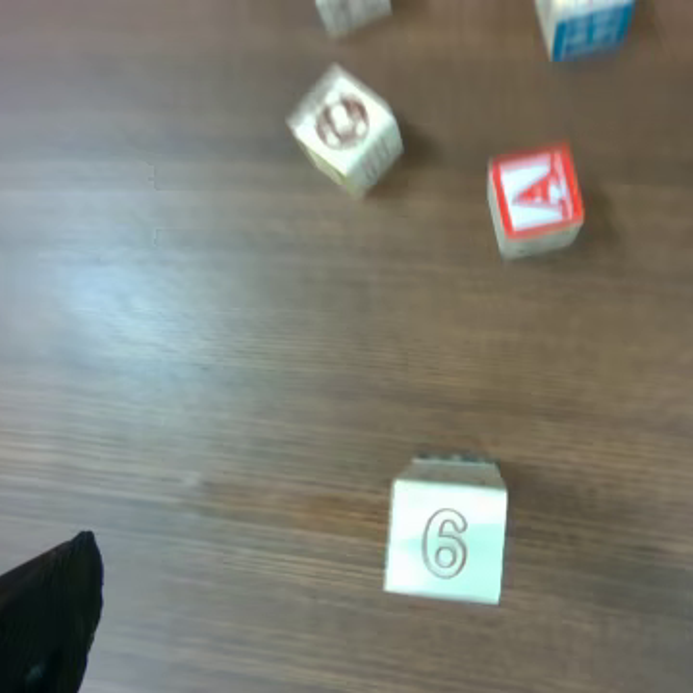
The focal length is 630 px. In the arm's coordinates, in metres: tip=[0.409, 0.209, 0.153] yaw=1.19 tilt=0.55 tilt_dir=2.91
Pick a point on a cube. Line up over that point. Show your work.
Cube: at (449, 491)
Where the gripper would land: (428, 507)
Error right in the image ≈ 0.006 m
Error up in the image ≈ 0.004 m
Image right, in the arm's axes = (cos(yaw), sin(yaw)) = (cos(1.19), sin(1.19)) = (0.372, 0.928)
Image up, in the arm's axes = (-sin(yaw), cos(yaw)) = (-0.928, 0.372)
Move = error right × image right + error up × image up = 0.006 × (0.372, 0.928) + 0.004 × (-0.928, 0.372) = (-0.001, 0.007) m
New position = tip + move = (0.409, 0.209) + (-0.001, 0.007) = (0.408, 0.216) m
Distance to move = √((-0.001)² + 0.007²) = 0.007 m
Lined up already (within 0.02 m)? 0.007 < 0.02, so yes
